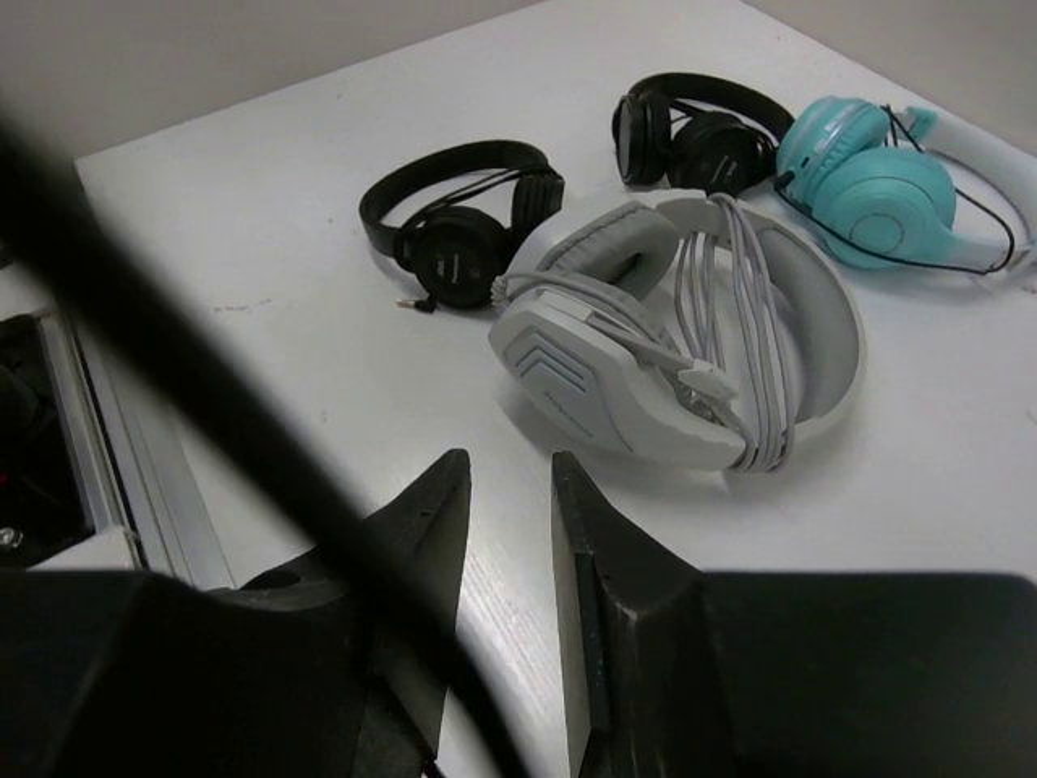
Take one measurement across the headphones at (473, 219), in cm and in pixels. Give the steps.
True size ≈ 12.6 cm
Edges: (396, 259), (559, 176)
Size in the image = √((559 − 396)² + (259 − 176)²) = 183 px
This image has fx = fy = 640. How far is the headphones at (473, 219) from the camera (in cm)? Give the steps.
Distance = focal length × true size / size in the image = 640 × 12.6 / 183 = 44.1 cm
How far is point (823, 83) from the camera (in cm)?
61.0
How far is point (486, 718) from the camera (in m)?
0.301
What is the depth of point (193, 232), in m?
0.506
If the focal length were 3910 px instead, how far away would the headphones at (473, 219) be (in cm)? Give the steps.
Distance = focal length × true size / size in the image = 3910 × 12.6 / 183 = 269.2 cm
